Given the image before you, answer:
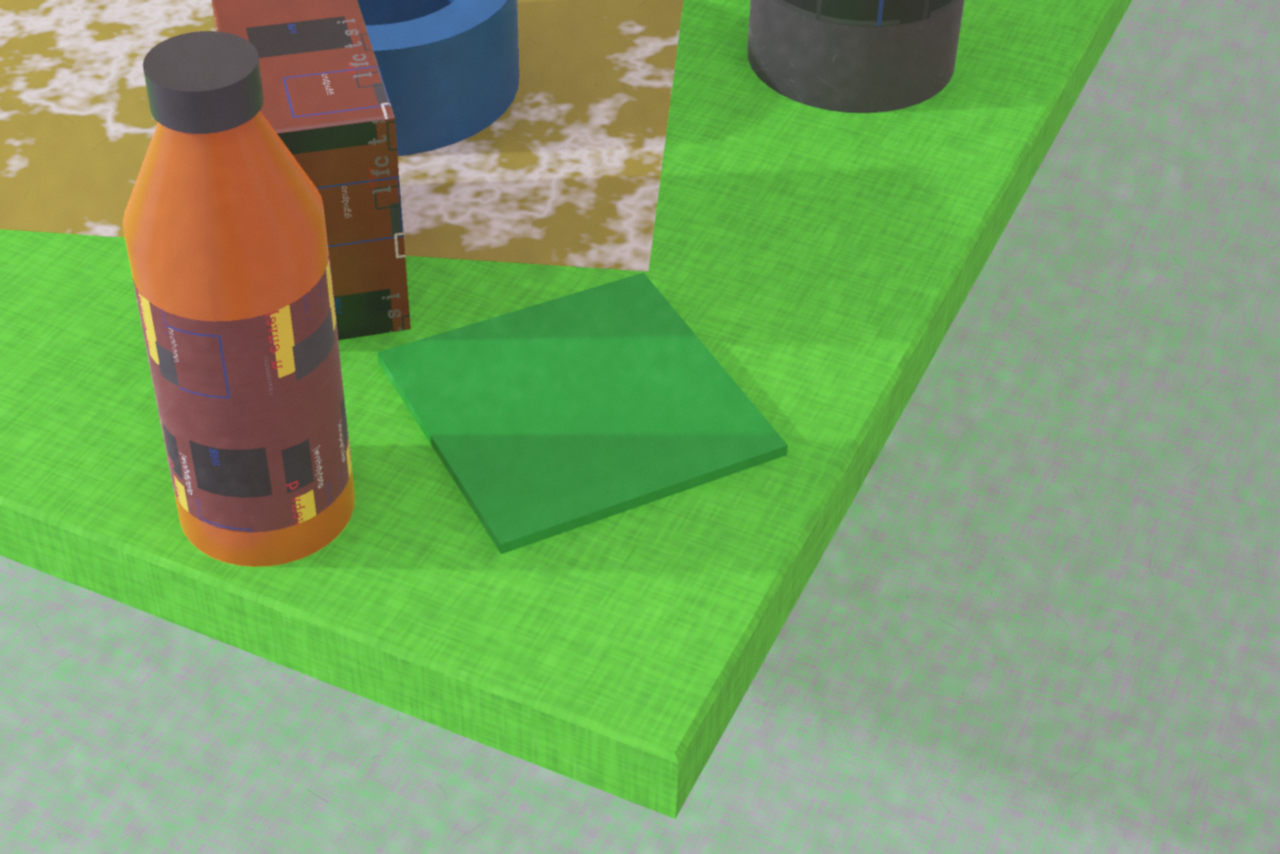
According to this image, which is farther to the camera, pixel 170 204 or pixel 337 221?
pixel 337 221

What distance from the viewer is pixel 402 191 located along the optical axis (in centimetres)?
75.3

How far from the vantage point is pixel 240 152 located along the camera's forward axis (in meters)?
0.522

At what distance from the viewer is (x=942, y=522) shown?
1.489 m

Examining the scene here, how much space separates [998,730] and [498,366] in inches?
30.13

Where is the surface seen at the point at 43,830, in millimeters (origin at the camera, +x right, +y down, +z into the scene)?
(-384, 259, 1264)

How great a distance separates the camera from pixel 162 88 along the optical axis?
0.507m

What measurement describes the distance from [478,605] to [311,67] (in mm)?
192

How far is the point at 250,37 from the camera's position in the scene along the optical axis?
2.181 feet

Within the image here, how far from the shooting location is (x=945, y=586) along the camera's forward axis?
143.9 centimetres

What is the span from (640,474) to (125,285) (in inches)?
8.29

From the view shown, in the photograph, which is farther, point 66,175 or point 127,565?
point 66,175

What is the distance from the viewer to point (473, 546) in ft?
2.010

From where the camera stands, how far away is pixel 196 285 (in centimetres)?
53.2

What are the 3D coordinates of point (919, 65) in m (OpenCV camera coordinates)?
(0.113, -0.146, 0.792)

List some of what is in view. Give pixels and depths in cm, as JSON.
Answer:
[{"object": "tile", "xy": [577, 410], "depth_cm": 65.4}]

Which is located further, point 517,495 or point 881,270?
point 881,270

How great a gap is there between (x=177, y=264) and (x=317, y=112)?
11.9 centimetres
